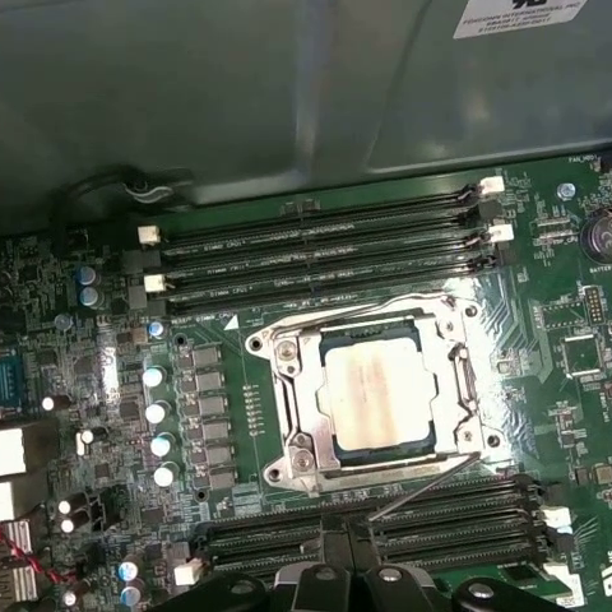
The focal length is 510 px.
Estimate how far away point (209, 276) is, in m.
0.216
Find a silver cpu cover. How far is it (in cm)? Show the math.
Pixel: (367, 394)
Edge pixels: (277, 408), (473, 376)
Apparent size = √((473 - 277)² + (408 - 376)²) = 199 px
Real size ≈ 8.4 cm
Distance = focal length · real size / apparent size = 510 · 8.4 / 199 = 21.5 cm
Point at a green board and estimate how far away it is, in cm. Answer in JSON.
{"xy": [568, 324], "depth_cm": 22.0}
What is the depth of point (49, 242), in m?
0.218
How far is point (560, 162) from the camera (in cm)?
22.5
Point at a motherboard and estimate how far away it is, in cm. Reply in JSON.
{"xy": [222, 376], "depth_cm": 21.4}
